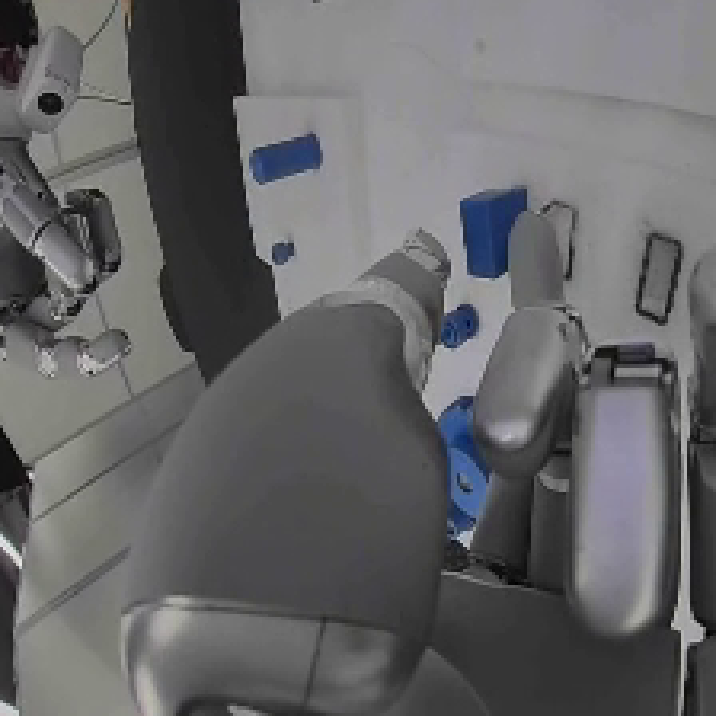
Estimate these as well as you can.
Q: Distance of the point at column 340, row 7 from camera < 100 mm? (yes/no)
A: no
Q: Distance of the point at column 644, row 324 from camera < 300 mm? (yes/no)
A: yes
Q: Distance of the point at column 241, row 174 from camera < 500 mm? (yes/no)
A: yes
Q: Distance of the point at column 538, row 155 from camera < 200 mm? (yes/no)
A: yes
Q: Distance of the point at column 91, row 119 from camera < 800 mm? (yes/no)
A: no
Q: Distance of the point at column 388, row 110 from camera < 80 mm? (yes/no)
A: no
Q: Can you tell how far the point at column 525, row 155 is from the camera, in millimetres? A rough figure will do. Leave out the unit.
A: 130
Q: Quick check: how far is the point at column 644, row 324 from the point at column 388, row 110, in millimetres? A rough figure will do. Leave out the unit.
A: 133
